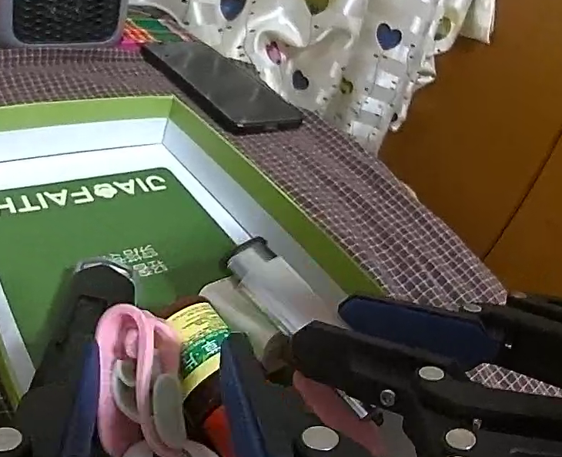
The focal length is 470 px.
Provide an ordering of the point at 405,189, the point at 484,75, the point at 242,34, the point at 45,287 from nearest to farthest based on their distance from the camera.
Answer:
the point at 45,287
the point at 405,189
the point at 242,34
the point at 484,75

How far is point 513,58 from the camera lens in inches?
31.44

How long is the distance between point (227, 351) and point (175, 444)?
0.034 m

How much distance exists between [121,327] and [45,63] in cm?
28.4

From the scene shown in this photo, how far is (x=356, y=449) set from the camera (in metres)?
0.077

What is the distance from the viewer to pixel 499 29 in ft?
2.621

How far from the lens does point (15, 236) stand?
18.8 cm

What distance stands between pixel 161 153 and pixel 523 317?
221 mm

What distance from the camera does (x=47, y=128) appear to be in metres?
0.229

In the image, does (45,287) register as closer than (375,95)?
Yes

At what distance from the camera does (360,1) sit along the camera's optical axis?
672 millimetres

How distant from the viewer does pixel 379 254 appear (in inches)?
11.08

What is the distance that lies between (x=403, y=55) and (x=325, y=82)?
16.6cm

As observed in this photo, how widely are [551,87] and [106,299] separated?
888 millimetres

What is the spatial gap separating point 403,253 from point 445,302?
0.041m

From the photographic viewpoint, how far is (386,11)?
0.764 meters

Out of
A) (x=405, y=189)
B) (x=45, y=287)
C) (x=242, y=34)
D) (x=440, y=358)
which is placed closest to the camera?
(x=440, y=358)

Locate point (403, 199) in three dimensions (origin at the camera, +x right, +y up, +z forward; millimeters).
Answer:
(88, 20, 330)

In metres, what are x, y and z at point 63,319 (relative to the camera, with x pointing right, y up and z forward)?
(-0.073, -0.032, 0.147)

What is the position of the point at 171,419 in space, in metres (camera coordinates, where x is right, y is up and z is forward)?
(-0.029, -0.054, 0.123)

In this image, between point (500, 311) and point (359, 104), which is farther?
point (359, 104)

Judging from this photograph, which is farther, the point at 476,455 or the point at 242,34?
the point at 242,34

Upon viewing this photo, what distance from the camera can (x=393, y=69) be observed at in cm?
84.0
